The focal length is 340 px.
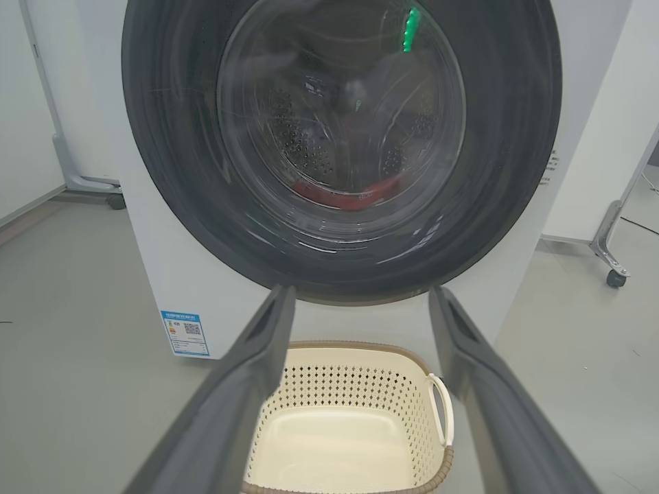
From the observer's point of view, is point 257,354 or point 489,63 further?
point 489,63

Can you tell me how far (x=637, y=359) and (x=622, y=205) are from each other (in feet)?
1.764

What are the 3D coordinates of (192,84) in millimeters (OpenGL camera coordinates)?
(-156, 188, -411)

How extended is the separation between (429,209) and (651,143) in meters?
0.946

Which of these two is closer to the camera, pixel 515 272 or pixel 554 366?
pixel 515 272

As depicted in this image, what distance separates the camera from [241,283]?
0.538 m

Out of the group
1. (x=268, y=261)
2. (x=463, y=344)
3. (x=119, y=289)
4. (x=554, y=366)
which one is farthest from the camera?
(x=119, y=289)

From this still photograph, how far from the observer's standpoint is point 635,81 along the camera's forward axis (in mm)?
797

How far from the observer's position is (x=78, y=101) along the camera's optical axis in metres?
1.093

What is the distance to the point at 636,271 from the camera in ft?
3.404

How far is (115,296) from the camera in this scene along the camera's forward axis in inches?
32.58

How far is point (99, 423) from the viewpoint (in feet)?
1.814

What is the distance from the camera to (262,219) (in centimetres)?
46.7

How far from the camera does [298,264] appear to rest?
1.509 feet

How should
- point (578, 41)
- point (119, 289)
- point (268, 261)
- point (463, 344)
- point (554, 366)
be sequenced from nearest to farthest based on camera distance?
point (463, 344) → point (578, 41) → point (268, 261) → point (554, 366) → point (119, 289)

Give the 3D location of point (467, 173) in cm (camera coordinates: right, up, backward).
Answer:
(16.7, 8.9, -39.4)

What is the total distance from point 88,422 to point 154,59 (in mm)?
549

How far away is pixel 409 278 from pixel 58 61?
120.5 centimetres

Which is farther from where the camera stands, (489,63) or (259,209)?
(259,209)

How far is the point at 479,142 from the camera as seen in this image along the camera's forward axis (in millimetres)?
374

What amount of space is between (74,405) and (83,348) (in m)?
0.139

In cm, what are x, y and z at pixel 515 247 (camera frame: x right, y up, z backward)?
(26.4, 0.0, -45.1)

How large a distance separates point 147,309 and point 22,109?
0.718m
